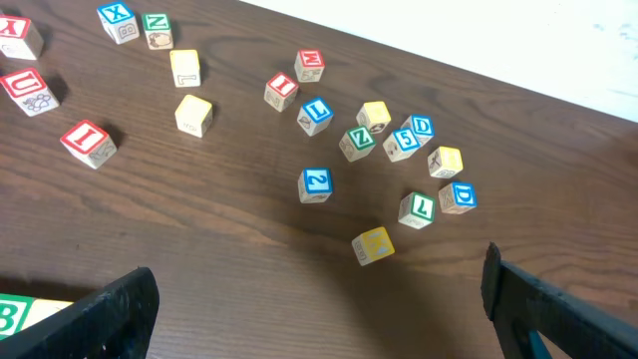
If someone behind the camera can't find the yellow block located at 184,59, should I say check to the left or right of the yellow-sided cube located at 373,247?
left
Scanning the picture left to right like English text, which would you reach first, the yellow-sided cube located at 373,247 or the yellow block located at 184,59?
the yellow block
